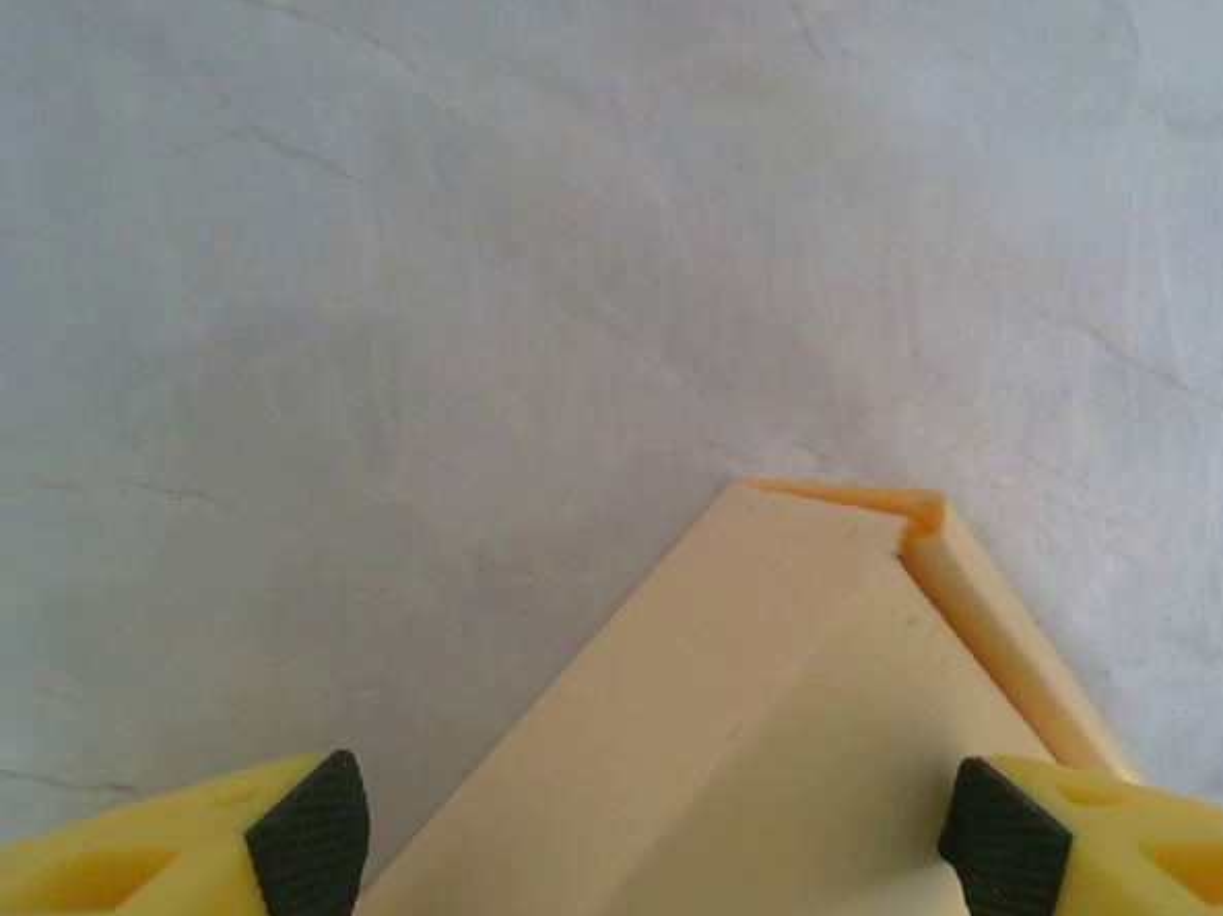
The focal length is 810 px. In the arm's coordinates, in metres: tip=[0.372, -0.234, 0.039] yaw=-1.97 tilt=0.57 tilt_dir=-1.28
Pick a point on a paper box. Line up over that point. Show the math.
Paper box: at (825, 758)
Going straight down, the gripper lands at: (655, 798)
Error right in the picture ≈ 0.013 m
Error up in the picture ≈ 0.009 m
Picture right, in the arm's axes = (cos(yaw), sin(yaw)) = (cos(-1.97), sin(-1.97)) = (-0.389, -0.921)
Picture up, in the arm's axes = (-sin(yaw), cos(yaw)) = (0.921, -0.389)
Move = error right · picture right + error up · picture up = 0.013 · (-0.389, -0.921) + 0.009 · (0.921, -0.389) = (0.003, -0.015) m
Goal = tip + move = (0.372, -0.234) + (0.003, -0.015) = (0.375, -0.249) m
Length of the move = √(0.003² + (-0.015)²) = 0.015 m
Lined up before moving (within 0.02 m)? 0.015 < 0.02, so yes
